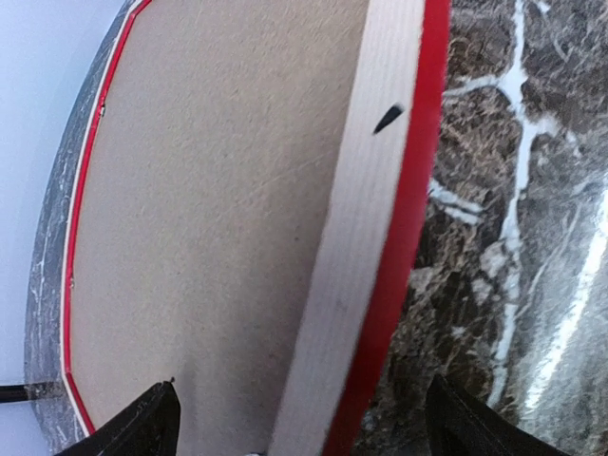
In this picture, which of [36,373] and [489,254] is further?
[36,373]

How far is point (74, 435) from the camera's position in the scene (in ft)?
1.032

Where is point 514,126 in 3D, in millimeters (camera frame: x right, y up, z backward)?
(98, 46, -118)

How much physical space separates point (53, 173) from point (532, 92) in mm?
608

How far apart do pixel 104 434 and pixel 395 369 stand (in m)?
0.119

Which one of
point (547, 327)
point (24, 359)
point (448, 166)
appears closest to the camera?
point (547, 327)

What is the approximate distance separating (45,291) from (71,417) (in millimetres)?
196

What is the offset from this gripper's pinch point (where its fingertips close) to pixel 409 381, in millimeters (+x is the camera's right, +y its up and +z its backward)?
(49, -14, -37)

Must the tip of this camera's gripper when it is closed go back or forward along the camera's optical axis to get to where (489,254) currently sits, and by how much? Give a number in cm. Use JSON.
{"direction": "forward", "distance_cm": 2.7}

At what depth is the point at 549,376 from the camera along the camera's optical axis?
3.80 inches

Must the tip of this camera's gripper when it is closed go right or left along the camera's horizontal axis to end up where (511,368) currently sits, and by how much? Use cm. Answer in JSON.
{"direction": "right", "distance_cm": 8.7}

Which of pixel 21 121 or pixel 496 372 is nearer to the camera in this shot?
pixel 496 372

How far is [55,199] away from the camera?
0.405 metres

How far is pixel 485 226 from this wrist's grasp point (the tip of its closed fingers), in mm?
100

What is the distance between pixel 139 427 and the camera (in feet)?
0.217

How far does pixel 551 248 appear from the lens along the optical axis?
0.105m

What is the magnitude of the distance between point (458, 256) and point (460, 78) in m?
0.086

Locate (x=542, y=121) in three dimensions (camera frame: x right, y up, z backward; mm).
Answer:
(110, 48, -111)

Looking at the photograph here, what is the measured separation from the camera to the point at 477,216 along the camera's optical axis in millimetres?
124

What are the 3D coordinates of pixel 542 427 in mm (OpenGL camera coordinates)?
(105, -84, -92)

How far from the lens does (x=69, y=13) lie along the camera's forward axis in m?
0.380

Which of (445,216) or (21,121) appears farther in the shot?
(21,121)

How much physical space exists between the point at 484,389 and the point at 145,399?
12.9 cm

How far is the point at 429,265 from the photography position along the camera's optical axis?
0.133 m

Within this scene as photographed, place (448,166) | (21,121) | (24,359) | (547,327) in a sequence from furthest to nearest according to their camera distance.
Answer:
(24,359)
(21,121)
(448,166)
(547,327)

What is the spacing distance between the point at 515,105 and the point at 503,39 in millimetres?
40

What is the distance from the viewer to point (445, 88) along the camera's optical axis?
0.452ft
